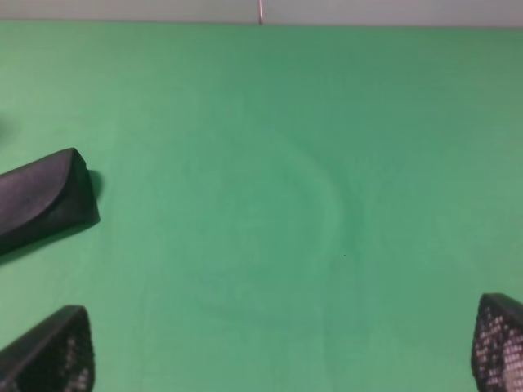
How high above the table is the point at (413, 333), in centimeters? 0.0cm
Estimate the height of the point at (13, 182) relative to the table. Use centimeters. 3.4cm
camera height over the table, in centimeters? 36.3cm
